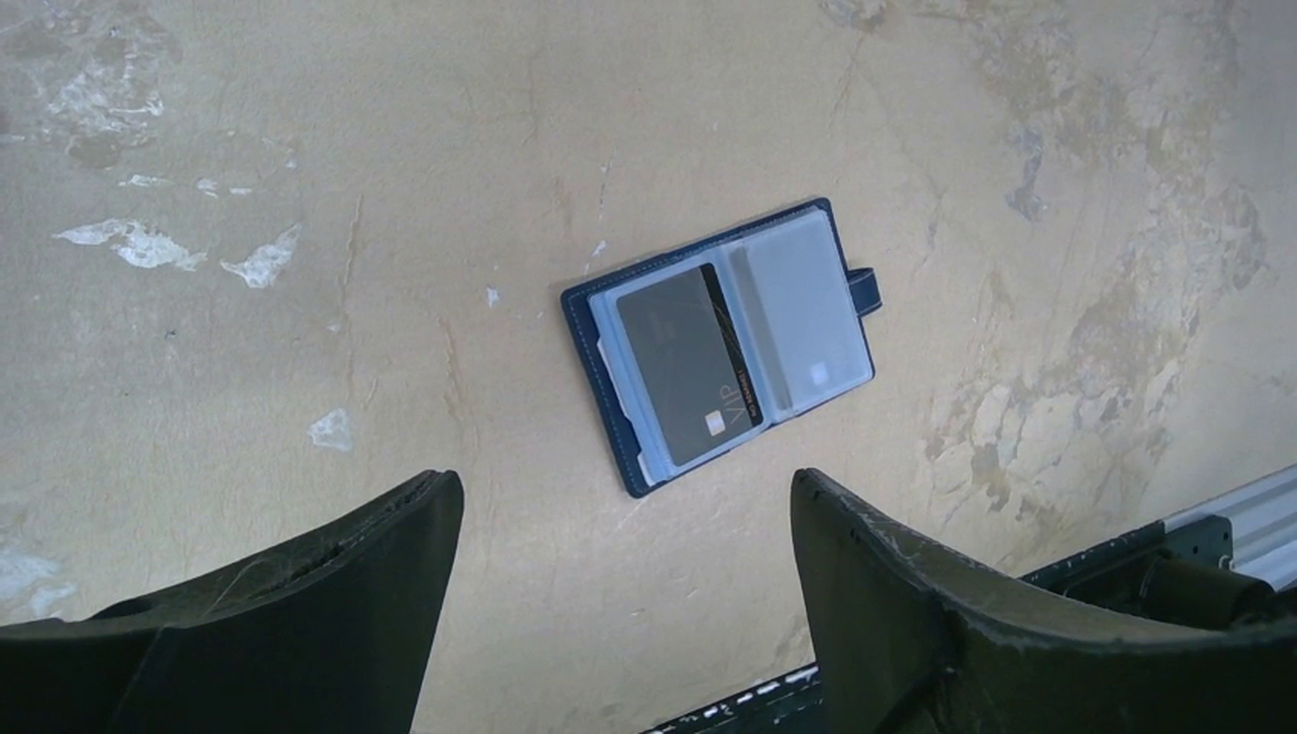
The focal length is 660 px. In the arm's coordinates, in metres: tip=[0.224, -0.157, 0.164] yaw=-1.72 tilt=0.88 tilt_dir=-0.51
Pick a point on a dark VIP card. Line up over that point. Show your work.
Dark VIP card: at (678, 324)
Spot straight below the gripper: (501, 421)
Error right in the image ≈ 0.080 m
Error up in the image ≈ 0.043 m
Image right, in the arm's axes = (cos(yaw), sin(yaw)) = (cos(-1.72), sin(-1.72)) = (-0.149, -0.989)
Image up, in the arm's axes = (-sin(yaw), cos(yaw)) = (0.989, -0.149)
Move = error right × image right + error up × image up = 0.080 × (-0.149, -0.989) + 0.043 × (0.989, -0.149) = (0.031, -0.086) m
Target = tip + move = (0.224, -0.157) + (0.031, -0.086) = (0.255, -0.243) m
Length of the move = √(0.031² + (-0.086)²) = 0.091 m
Already lined up (within 0.02 m)? 0.091 ≥ 0.02, so no
